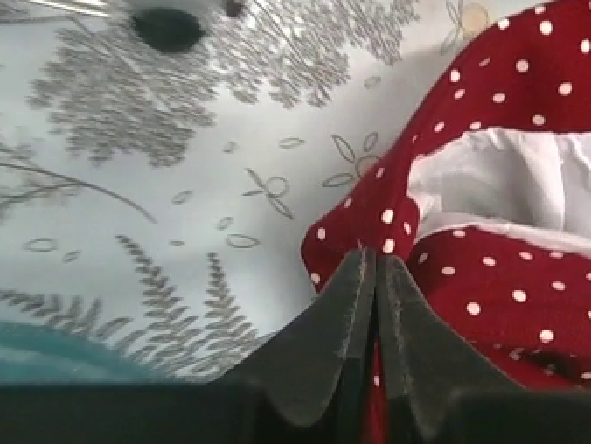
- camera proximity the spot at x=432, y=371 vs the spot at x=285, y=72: The spot at x=432, y=371
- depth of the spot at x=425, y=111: 20cm
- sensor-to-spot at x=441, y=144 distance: 21cm
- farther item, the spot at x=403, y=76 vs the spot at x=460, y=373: The spot at x=403, y=76
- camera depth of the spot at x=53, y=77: 21cm
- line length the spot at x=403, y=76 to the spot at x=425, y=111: 2cm
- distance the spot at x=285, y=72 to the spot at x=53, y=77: 7cm
